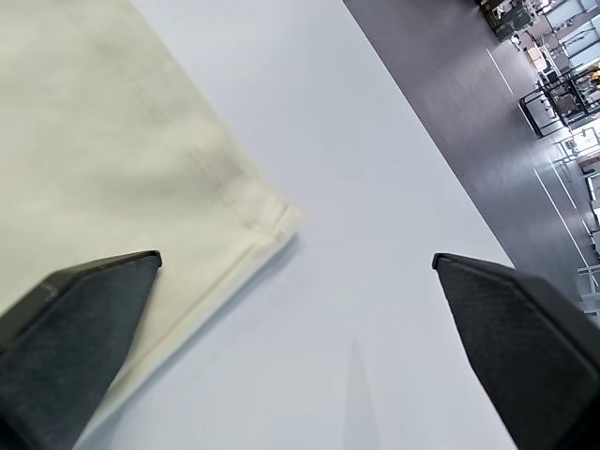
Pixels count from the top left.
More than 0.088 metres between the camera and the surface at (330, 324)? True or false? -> true
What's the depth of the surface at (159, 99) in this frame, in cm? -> about 12.1 centimetres
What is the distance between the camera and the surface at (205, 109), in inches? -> about 5.2 inches
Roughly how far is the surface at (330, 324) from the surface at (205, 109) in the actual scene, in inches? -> about 4.6 inches
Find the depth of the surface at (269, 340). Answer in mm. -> about 115 millimetres
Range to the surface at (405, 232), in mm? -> about 205 millimetres
